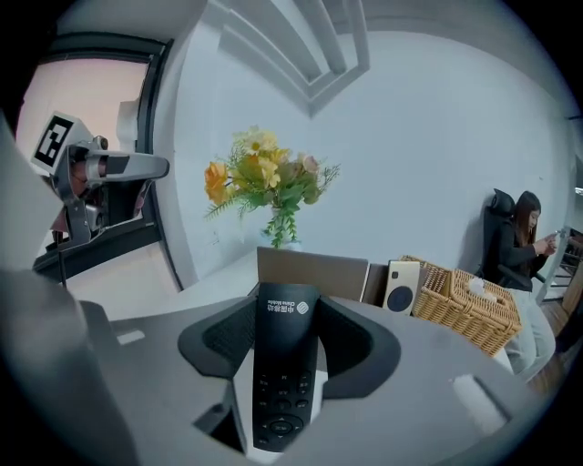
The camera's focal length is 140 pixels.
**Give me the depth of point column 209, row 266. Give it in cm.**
39.0 cm.

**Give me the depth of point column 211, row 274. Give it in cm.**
39.4 cm.

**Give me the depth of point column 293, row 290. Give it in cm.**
10.0 cm.

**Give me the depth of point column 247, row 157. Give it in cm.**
20.8 cm.

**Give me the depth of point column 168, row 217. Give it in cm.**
36.4 cm.

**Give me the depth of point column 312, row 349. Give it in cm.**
9.3 cm.

